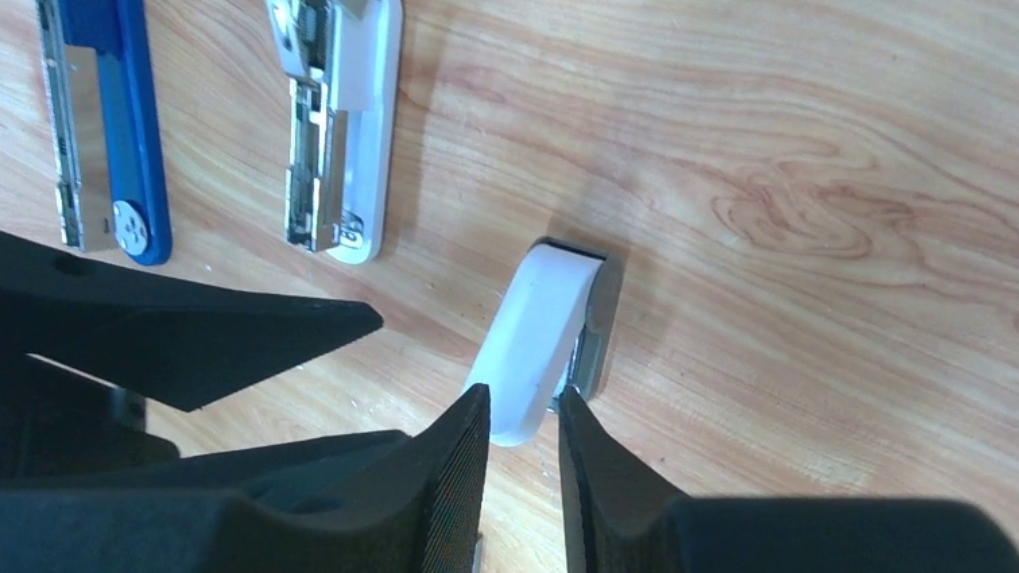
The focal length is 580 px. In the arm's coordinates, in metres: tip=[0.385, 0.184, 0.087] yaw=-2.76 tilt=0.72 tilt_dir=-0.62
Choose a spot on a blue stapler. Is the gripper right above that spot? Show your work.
Blue stapler: pixel (100, 135)
Going straight down, the gripper lands at: (561, 366)
Gap right in the picture ~ -0.248 m
Gap up in the picture ~ 0.069 m
Picture right, in the arm's axes = (cos(yaw), sin(yaw)) = (cos(-2.76), sin(-2.76)) = (-0.928, -0.372)
Picture up, in the arm's axes = (-sin(yaw), cos(yaw)) = (0.372, -0.928)
Move = gap right * picture right + gap up * picture up = -0.248 * (-0.928, -0.372) + 0.069 * (0.372, -0.928) = (0.256, 0.028) m
Goal = tip + move = (0.385, 0.184) + (0.256, 0.028) = (0.641, 0.212) m
Distance to move = sqrt(0.256**2 + 0.028**2) = 0.258 m
Lined up (within 0.02 m)? 0.258 >= 0.02, so no
